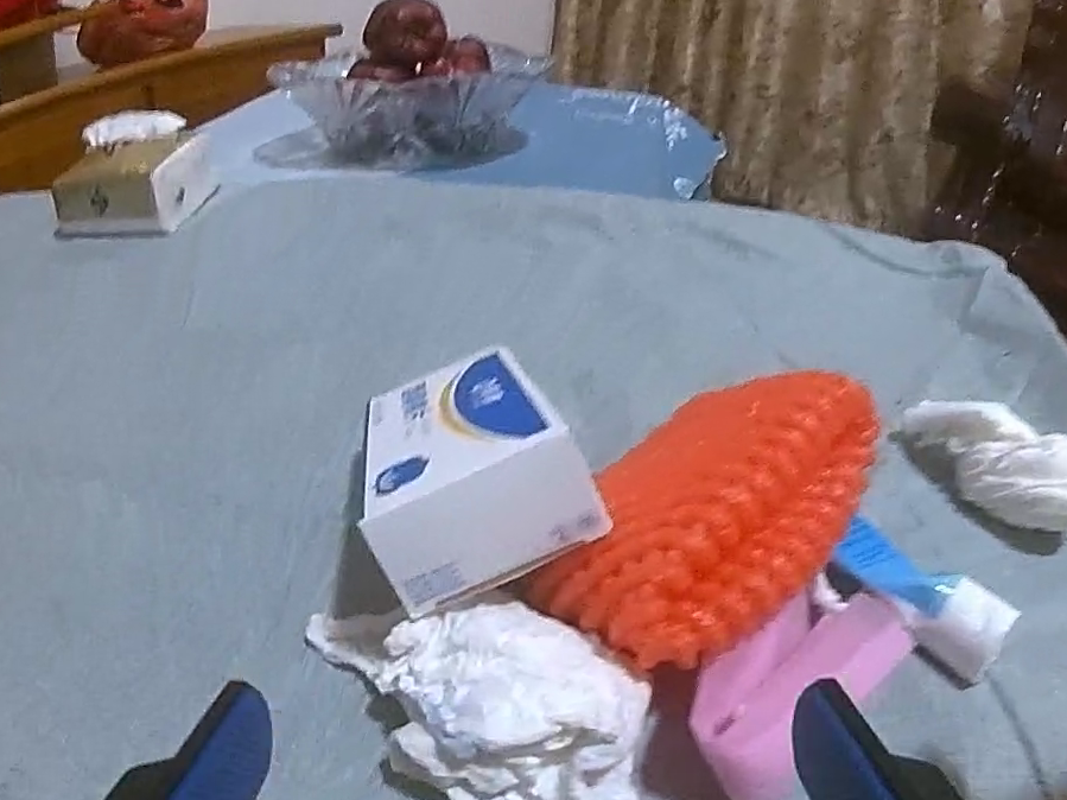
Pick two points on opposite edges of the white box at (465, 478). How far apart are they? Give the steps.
Real size ≈ 5.5 cm
Endpoints: (359, 526), (571, 432)
Apparent size = sqrt((571 - 359)^2 + (526 - 432)^2) = 232 px
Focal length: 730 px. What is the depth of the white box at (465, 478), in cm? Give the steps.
Distance from the camera = focal length * real size / apparent size = 730 * 5.5 / 232 = 17.3 cm
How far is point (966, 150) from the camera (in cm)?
102.6
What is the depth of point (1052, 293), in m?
0.987
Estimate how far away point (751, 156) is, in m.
2.035
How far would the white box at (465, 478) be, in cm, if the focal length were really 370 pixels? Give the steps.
Distance from the camera = focal length * real size / apparent size = 370 * 5.5 / 232 = 8.8 cm
